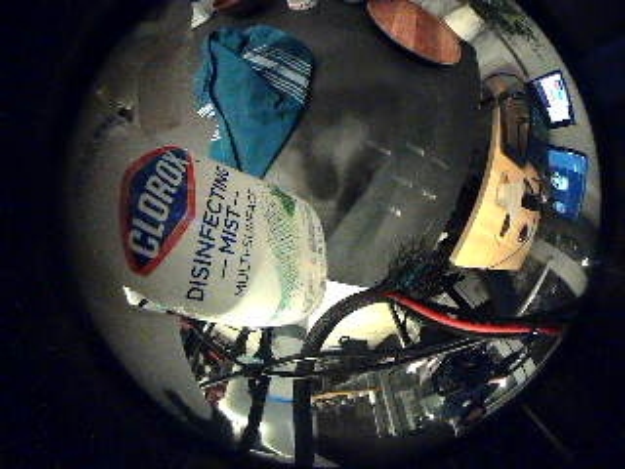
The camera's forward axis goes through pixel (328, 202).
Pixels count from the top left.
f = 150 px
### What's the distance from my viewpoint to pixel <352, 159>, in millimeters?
The depth is 270 mm.

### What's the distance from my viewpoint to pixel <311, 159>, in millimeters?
The depth is 267 mm.

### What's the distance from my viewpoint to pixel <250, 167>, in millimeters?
The depth is 255 mm.

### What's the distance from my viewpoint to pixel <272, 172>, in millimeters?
The depth is 268 mm.

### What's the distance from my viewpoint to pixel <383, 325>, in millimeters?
The depth is 1347 mm.

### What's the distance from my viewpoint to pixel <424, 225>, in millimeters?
The depth is 308 mm.

